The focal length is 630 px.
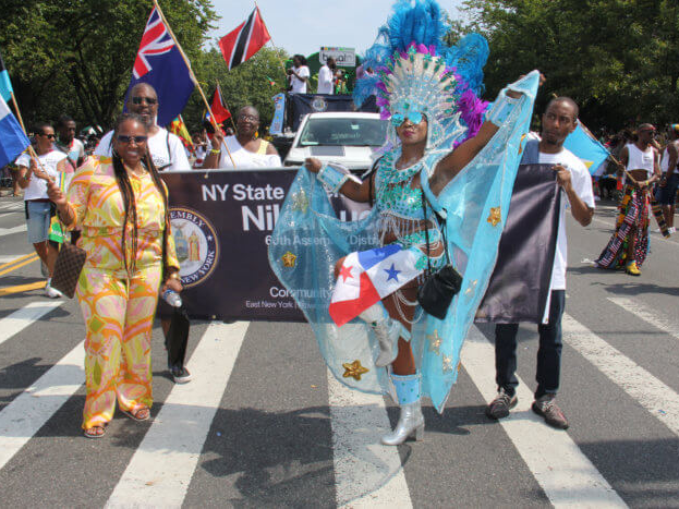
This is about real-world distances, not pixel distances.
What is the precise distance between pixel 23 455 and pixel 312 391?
1.90 meters

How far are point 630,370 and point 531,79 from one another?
2859 mm

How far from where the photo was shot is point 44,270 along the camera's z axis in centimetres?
795

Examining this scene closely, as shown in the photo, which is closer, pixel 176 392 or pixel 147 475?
pixel 147 475

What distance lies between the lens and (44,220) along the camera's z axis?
7.34 m

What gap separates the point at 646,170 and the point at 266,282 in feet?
22.1

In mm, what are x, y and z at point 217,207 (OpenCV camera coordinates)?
(-897, -344, 4658)

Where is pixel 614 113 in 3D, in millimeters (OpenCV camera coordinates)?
(14502, -7423, 33350)

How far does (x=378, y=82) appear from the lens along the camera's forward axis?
3706 mm

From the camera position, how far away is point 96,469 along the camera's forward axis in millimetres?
3524

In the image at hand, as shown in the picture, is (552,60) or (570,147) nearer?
(570,147)

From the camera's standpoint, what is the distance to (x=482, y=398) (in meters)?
4.48

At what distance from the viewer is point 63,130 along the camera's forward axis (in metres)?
7.29

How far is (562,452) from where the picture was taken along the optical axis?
3.64m

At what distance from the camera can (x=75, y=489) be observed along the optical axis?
10.8 ft

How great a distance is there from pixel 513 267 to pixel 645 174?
6132mm

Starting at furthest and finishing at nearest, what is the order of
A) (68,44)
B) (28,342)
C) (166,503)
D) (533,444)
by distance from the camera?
(68,44) → (28,342) → (533,444) → (166,503)

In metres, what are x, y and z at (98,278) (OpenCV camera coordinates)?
(-1.48, 0.15, 3.89)

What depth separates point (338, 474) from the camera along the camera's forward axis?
3.43 m

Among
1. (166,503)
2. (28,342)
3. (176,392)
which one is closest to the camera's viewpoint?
(166,503)

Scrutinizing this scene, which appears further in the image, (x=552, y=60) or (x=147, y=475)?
(x=552, y=60)

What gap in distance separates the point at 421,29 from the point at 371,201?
101cm

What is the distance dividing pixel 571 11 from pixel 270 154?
2799 centimetres
